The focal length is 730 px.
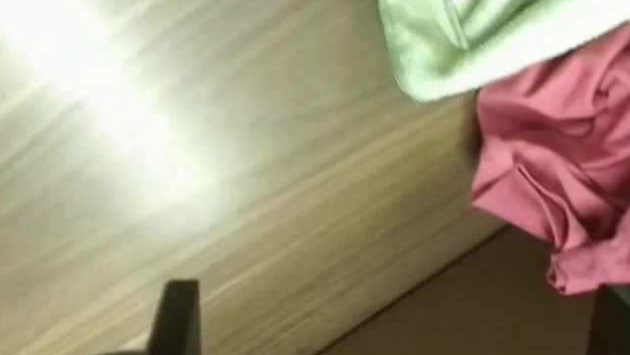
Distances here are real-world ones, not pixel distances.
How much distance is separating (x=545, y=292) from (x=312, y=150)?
0.162m

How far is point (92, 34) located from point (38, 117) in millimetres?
56

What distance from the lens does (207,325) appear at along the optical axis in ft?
1.593

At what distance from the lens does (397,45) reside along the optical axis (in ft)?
1.288

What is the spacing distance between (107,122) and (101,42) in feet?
0.150

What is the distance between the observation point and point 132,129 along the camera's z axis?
0.405m

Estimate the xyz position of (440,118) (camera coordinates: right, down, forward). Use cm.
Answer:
(7.4, -3.5, 44.7)

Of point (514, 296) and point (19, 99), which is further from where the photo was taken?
point (514, 296)

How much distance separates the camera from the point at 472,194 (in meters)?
0.480

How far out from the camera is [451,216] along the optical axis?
48.6 cm

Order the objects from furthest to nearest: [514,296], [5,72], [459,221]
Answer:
[459,221] > [514,296] > [5,72]

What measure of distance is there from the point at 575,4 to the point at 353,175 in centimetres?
15.7

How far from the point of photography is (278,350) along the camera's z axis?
0.510m

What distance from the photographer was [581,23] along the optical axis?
1.202 feet

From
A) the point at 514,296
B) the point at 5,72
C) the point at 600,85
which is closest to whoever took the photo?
the point at 5,72

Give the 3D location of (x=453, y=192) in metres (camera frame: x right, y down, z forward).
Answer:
(0.088, 0.010, 0.477)

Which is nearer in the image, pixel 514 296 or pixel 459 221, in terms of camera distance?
pixel 514 296

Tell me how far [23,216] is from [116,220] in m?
0.054

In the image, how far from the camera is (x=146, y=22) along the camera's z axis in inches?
14.91

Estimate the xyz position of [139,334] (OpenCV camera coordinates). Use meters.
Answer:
(-0.117, 0.105, 0.477)

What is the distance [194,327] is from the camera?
13.9 centimetres

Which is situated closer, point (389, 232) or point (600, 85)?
point (600, 85)

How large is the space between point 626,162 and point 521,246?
87mm
